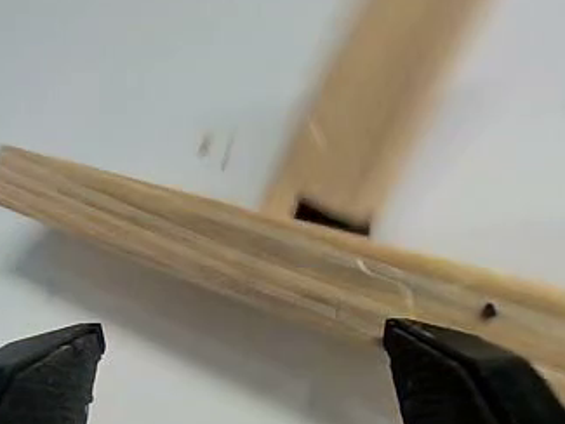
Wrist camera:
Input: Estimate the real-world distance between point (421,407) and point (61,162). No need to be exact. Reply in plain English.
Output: 13 cm
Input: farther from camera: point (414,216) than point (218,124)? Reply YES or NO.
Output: NO
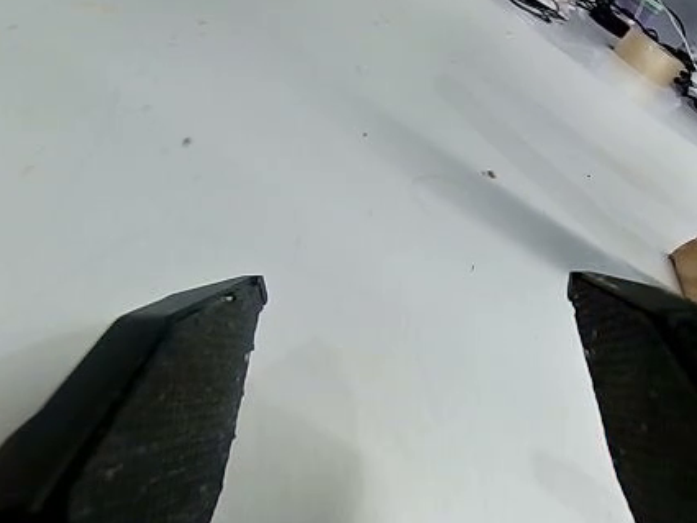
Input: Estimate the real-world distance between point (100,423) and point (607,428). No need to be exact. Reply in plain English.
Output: 8 cm
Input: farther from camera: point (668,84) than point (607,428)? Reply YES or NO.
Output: YES
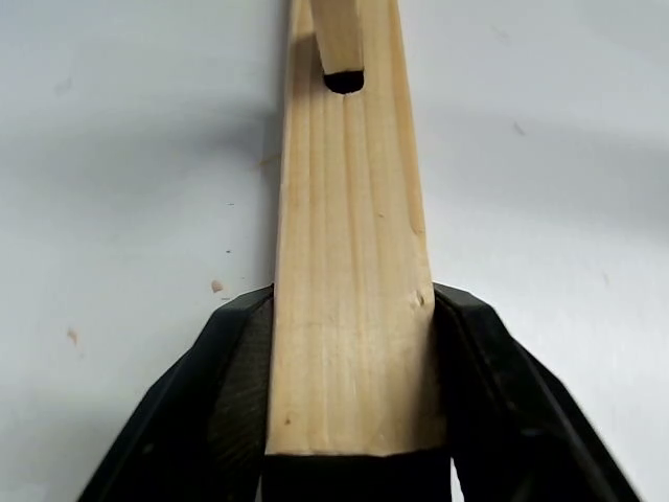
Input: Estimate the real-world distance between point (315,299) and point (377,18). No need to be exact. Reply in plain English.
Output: 11 cm
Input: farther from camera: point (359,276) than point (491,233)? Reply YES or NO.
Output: NO
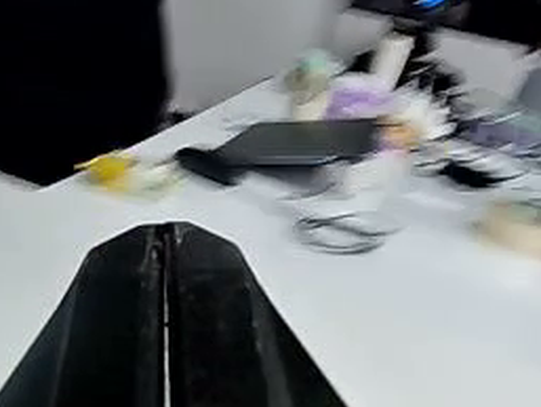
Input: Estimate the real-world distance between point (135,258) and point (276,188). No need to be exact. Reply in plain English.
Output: 84 cm
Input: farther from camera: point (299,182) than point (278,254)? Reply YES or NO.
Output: YES
